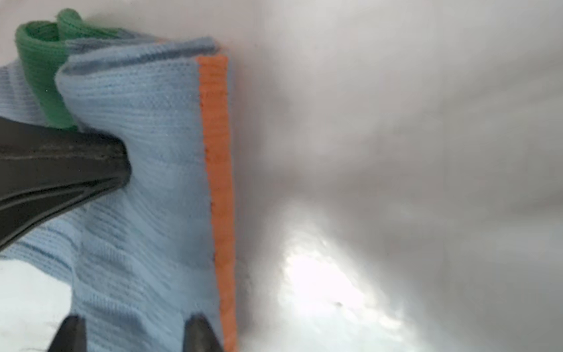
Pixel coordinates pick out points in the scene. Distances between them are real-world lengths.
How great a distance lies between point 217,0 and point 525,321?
0.314 ft

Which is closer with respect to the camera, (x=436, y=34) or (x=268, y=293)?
(x=436, y=34)

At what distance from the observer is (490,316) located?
0.119 meters

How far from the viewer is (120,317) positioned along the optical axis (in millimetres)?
134

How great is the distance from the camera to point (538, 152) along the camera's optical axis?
10.7 cm

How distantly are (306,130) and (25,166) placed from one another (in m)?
0.075

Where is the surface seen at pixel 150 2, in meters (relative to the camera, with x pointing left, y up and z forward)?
(0.041, 0.052, 0.135)

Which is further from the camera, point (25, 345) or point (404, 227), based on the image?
point (25, 345)

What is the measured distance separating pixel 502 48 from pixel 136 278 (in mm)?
104

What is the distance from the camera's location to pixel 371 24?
0.112 meters

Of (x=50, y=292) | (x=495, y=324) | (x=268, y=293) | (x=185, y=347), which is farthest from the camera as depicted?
(x=50, y=292)

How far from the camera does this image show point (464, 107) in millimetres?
110

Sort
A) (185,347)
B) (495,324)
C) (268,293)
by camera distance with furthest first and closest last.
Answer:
(268,293)
(495,324)
(185,347)

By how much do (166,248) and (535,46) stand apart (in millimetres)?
89

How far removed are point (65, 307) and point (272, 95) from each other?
5.19 inches

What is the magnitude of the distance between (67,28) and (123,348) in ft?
0.318

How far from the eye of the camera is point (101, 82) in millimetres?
110

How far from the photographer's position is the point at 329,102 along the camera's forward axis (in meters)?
0.120

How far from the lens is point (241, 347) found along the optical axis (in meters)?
0.149

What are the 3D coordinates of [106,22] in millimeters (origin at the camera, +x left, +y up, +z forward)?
(60, 50, 144)

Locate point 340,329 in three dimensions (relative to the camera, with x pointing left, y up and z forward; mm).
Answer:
(-12, -35, 134)

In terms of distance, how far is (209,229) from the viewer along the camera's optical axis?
0.387 ft
